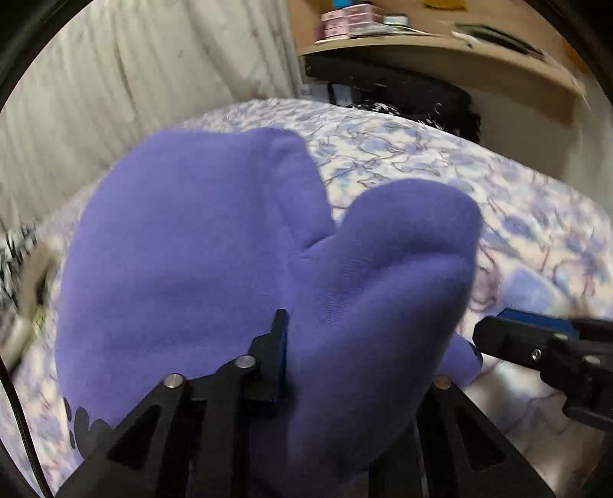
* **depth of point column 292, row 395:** 6.8 centimetres
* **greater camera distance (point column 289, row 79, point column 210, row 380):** Point column 289, row 79
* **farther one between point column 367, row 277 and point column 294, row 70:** Point column 294, row 70
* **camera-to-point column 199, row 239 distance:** 14.2 centimetres
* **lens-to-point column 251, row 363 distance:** 7.2 centimetres
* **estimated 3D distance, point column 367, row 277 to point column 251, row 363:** 4.7 centimetres
